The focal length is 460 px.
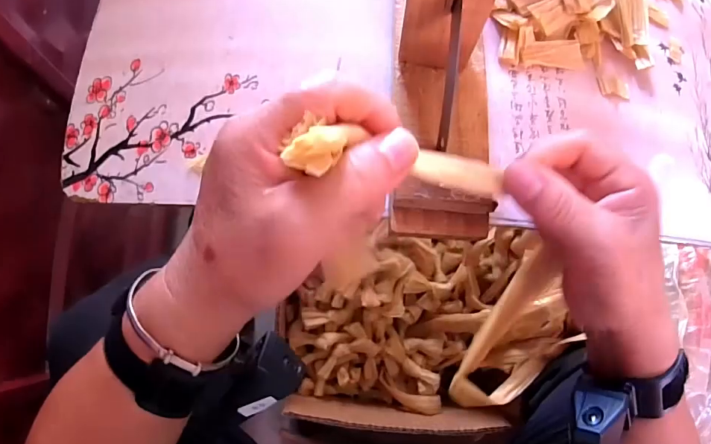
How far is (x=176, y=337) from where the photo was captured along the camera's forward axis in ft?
0.617

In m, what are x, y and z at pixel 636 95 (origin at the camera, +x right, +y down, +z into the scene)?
(0.230, -0.110, 0.315)

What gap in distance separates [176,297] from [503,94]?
248mm

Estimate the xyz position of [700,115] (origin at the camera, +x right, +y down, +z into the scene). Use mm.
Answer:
(312, -106, 322)

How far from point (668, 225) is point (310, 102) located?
298mm

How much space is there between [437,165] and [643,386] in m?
0.177

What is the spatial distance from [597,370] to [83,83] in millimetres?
394

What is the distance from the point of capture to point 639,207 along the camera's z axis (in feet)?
0.642

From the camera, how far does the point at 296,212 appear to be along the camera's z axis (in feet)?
0.528

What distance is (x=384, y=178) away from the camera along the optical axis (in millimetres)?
174

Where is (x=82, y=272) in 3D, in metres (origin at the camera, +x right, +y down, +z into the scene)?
(-0.300, 0.049, 0.437)

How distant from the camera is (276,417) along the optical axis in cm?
70.0

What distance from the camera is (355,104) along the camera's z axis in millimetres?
175

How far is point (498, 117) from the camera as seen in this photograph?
30.0cm

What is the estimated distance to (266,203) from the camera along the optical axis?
0.534 feet

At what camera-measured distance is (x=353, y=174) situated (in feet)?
0.550

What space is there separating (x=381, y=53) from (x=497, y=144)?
0.100 meters

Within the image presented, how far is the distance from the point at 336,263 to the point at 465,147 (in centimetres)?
12.1
